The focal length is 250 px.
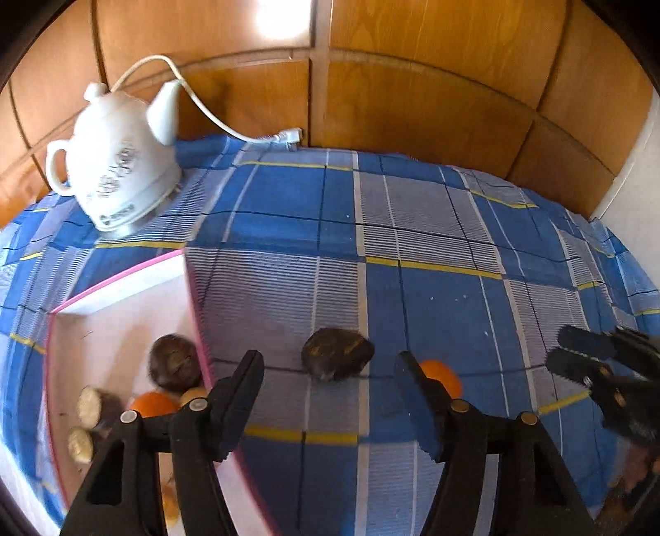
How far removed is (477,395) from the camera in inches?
6.79

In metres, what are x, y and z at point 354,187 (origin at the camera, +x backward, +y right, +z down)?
(-0.298, 0.033, -0.125)

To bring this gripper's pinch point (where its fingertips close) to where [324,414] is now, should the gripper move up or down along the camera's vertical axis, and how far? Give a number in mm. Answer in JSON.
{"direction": "down", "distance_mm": 53}

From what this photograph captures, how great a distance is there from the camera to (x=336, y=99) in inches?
11.96

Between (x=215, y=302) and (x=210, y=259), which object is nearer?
(x=215, y=302)

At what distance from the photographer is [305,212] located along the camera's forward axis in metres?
0.264

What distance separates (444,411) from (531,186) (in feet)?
1.852

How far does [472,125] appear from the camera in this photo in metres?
0.309

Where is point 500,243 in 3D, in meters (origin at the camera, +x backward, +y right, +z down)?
(-0.272, 0.225, -0.058)

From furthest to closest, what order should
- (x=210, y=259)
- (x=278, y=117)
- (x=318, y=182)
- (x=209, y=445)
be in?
(x=278, y=117), (x=318, y=182), (x=210, y=259), (x=209, y=445)

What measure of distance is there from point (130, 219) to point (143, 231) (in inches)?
1.09

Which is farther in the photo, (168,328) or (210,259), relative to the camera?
(210,259)

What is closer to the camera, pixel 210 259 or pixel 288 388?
pixel 288 388

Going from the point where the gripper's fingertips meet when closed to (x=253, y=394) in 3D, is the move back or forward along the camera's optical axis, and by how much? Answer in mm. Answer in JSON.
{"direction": "back", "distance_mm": 44}

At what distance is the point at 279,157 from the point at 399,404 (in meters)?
0.341

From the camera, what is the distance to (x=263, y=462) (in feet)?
0.448

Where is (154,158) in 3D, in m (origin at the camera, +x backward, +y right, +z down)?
(-0.212, -0.199, -0.148)

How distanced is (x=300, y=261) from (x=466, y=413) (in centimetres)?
18.7

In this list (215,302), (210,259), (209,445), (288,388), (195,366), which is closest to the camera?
(209,445)

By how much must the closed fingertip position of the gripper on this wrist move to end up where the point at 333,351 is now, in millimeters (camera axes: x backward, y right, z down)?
(-22, 3, 4)

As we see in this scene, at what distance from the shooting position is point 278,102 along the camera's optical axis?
30.4 cm

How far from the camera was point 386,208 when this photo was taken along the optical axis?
0.924ft

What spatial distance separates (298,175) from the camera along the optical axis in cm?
30.4

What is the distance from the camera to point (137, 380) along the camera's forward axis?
0.152m

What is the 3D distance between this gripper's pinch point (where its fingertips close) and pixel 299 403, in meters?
0.060

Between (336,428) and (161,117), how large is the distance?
0.349 metres

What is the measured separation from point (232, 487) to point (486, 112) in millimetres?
557
